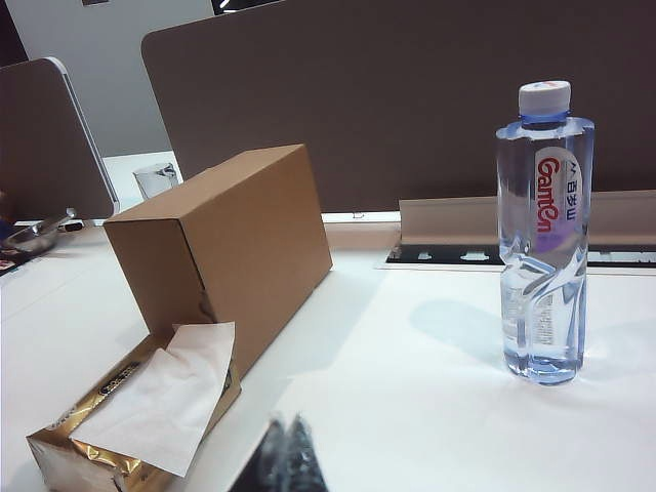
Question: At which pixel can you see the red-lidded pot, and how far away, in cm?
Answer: not visible

Question: Where in the image can you see a bottle?
Answer: (x=543, y=236)

Question: Depth to the brown box near (x=227, y=236), please. Use cm. Digits only.
Answer: 42.9

